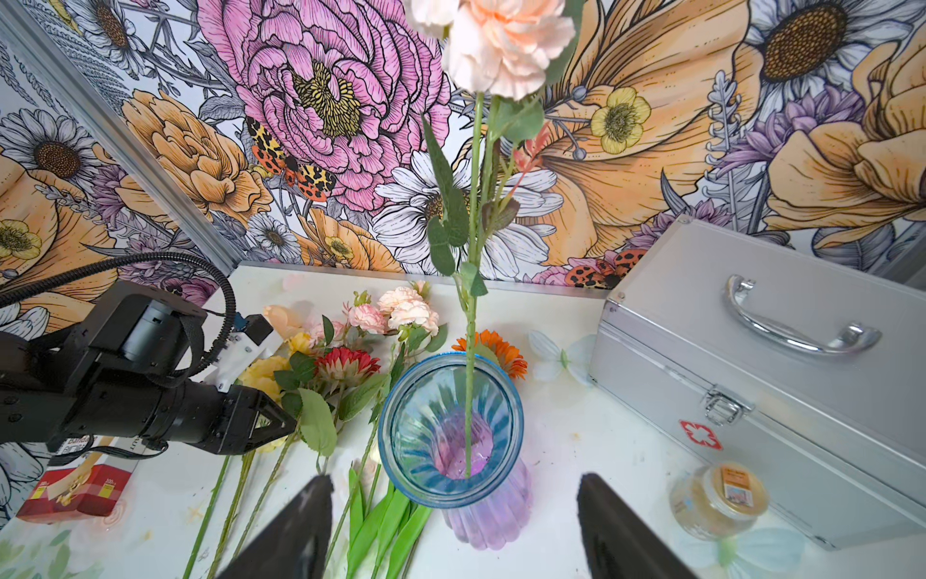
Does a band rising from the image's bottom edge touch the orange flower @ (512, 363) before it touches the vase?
no
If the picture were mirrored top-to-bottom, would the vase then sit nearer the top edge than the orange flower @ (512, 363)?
yes
